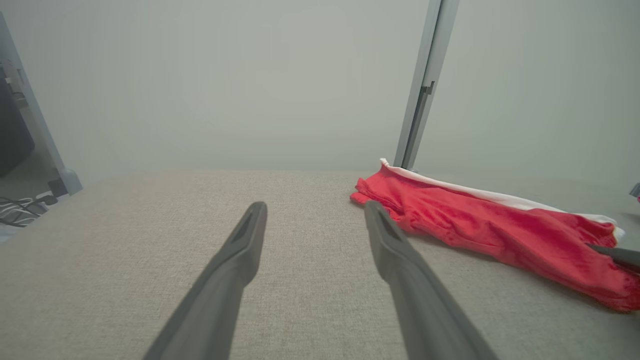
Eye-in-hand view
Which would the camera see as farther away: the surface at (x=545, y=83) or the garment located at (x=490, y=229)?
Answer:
the surface at (x=545, y=83)
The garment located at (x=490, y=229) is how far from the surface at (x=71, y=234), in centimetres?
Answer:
45.6 cm
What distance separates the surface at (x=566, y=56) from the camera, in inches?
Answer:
24.2 in
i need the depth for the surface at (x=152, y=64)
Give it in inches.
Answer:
22.2 in
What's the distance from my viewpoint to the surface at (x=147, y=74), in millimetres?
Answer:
571 mm
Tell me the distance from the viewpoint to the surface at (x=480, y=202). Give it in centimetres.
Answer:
28.0 cm
